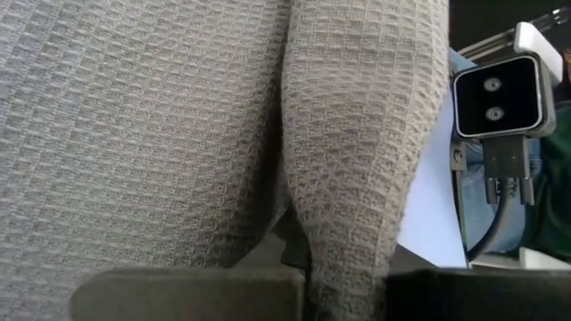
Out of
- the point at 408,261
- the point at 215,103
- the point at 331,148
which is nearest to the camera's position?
the point at 408,261

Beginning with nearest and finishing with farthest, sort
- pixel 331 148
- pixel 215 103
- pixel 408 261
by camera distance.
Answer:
pixel 408 261, pixel 331 148, pixel 215 103

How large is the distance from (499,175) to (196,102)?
0.182m

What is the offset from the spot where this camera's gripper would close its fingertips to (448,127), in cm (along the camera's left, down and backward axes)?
(-9.4, -4.3, -7.8)

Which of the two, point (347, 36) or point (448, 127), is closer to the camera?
point (347, 36)

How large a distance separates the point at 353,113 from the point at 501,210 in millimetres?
158

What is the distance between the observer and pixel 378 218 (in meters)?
0.071

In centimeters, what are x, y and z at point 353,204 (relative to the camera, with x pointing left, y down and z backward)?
(-1.7, 1.0, -7.4)

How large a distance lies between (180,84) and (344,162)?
0.063 meters

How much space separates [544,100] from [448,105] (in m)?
0.048

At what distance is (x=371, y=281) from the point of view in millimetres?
57

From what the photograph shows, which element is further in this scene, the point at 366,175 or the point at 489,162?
the point at 489,162

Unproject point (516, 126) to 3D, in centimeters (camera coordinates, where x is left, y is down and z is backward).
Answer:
(-12.9, -2.1, -16.1)

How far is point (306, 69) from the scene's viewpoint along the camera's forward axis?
92 mm

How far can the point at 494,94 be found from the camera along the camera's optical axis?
0.170 metres

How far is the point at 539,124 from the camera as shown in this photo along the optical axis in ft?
0.505

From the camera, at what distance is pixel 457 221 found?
0.182m

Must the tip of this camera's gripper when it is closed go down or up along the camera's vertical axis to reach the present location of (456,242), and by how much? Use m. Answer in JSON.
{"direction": "down", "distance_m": 0.030}

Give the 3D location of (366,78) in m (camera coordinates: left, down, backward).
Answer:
(-0.023, -0.025, -0.084)

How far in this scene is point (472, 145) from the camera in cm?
18.9

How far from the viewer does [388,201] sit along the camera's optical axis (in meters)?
0.072

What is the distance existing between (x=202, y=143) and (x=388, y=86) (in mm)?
63

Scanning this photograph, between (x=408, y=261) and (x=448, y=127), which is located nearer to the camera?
(x=408, y=261)

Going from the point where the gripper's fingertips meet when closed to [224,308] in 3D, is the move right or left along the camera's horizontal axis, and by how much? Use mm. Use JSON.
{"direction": "left", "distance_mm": 18}

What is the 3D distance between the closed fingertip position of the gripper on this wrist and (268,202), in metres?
0.019

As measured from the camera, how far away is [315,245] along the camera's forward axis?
0.076 metres

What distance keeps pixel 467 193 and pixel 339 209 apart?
16.1cm
